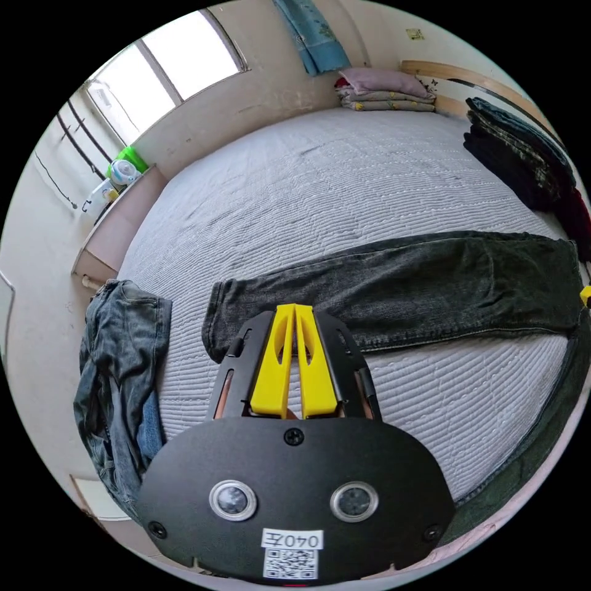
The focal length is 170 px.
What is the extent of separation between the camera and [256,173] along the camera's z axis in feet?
1.757

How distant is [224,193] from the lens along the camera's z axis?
538 mm

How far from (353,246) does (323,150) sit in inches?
20.16

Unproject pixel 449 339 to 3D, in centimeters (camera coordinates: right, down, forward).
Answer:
(19.6, 4.8, 17.0)

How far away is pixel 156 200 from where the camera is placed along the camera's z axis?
1.079 meters

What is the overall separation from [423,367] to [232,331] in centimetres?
25.7

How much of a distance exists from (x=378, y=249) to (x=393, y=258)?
1.23 inches

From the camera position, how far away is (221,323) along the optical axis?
0.789ft

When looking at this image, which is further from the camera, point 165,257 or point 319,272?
point 165,257

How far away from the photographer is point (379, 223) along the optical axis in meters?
0.281

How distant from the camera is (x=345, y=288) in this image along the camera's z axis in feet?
0.754

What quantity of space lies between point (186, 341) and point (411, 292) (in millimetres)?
388

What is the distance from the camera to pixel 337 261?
0.838 feet

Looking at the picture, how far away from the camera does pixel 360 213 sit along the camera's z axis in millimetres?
304

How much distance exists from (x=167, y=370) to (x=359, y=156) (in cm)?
77.7

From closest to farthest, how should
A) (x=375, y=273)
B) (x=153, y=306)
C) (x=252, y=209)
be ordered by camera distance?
(x=375, y=273) < (x=153, y=306) < (x=252, y=209)

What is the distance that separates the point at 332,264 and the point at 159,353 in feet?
1.237

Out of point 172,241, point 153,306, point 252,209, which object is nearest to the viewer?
point 153,306

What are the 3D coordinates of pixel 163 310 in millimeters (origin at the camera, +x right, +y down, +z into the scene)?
(-312, 20, 332)

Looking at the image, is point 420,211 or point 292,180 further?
point 292,180

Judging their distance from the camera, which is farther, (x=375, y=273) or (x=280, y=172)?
(x=280, y=172)

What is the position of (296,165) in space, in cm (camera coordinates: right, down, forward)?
(-0.4, -45.6, 47.8)

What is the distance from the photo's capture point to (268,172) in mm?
511
